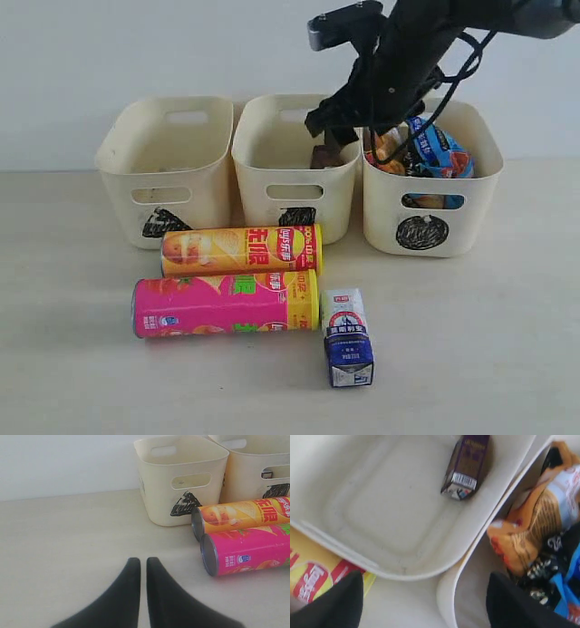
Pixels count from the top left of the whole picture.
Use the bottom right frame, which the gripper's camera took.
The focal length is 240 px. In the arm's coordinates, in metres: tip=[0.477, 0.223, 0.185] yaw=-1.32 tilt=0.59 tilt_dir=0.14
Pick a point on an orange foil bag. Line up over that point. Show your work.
Orange foil bag: at (537, 529)
Where the gripper would land: (415, 581)
Gap right in the picture ≈ 0.109 m
Gap up in the picture ≈ 0.050 m
Picture right, in the arm's axes = (cos(yaw), sin(yaw)) = (cos(-1.32), sin(-1.32)) = (0.248, -0.969)
Picture up, in the arm's axes = (-sin(yaw), cos(yaw)) = (0.969, 0.248)
Move = gap right · picture right + gap up · picture up = 0.109 · (0.248, -0.969) + 0.050 · (0.969, 0.248) = (0.075, -0.093) m
Target = tip + move = (0.477, 0.223) + (0.075, -0.093) = (0.552, 0.130) m
Distance to move = √(0.075² + (-0.093)²) = 0.119 m
Lined up to begin with (within 0.02 m)? 0.119 ≥ 0.02, so no
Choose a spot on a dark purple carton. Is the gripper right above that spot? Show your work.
Dark purple carton: at (465, 463)
Where the gripper would land: (415, 581)
Gap right in the picture ≈ 0.059 m
Gap up in the picture ≈ 0.144 m
Picture right, in the arm's axes = (cos(yaw), sin(yaw)) = (cos(-1.32), sin(-1.32)) = (0.248, -0.969)
Picture up, in the arm's axes = (-sin(yaw), cos(yaw)) = (0.969, 0.248)
Move = gap right · picture right + gap up · picture up = 0.059 · (0.248, -0.969) + 0.144 · (0.969, 0.248) = (0.154, -0.021) m
Target = tip + move = (0.477, 0.223) + (0.154, -0.021) = (0.631, 0.202) m
Distance to move = √(0.154² + (-0.021)²) = 0.155 m
Lined up (within 0.02 m)? 0.155 ≥ 0.02, so no
